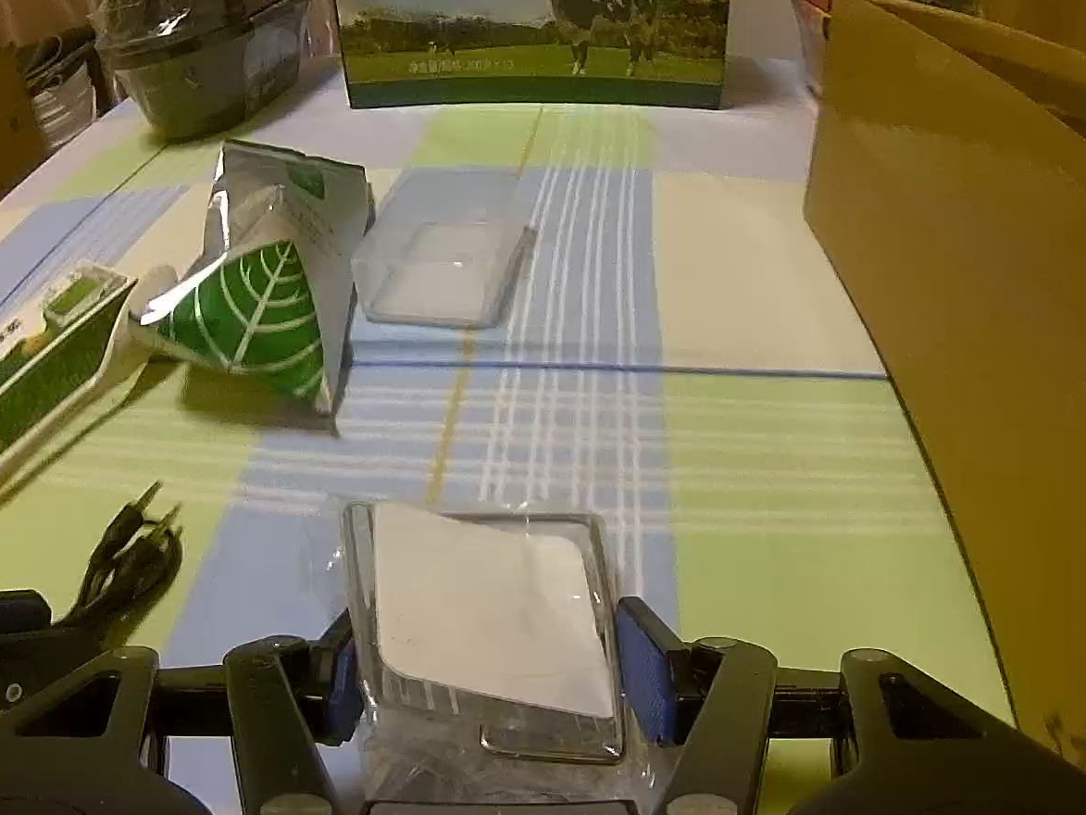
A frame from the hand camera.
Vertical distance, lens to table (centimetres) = 17.2
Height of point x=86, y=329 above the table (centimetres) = 2.6
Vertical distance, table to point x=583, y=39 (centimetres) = 4.9
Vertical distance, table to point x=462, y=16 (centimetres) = 6.8
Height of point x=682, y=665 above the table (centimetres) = 7.4
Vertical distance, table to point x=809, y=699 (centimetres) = 8.5
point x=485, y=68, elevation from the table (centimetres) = 2.7
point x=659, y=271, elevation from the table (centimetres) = 0.0
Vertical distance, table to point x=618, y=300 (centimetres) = 0.0
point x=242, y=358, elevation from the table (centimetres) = 2.1
